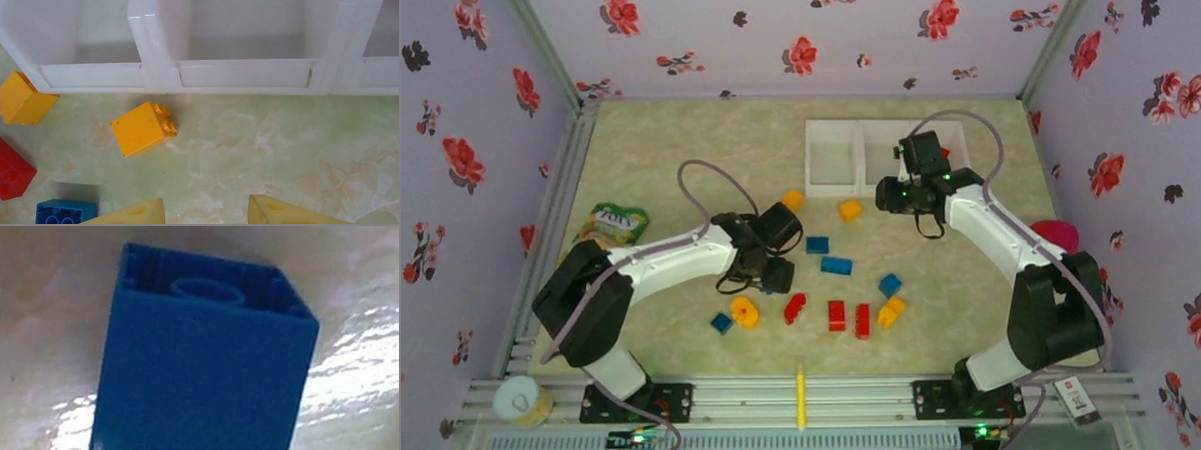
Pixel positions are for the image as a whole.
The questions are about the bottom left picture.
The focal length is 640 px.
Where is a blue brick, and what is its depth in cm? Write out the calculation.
Pixel: (197, 410)
Endpoints: (99, 381), (298, 414)
Size in the image = sqrt((298 - 99)^2 + (414 - 381)^2) = 202 px
Real size: about 3.1 cm
Distance from the camera = focal length * real size / size in the image = 640 * 3.1 / 202 = 9.8 cm
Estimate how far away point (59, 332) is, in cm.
12.8
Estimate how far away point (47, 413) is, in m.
0.132
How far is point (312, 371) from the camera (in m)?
0.132
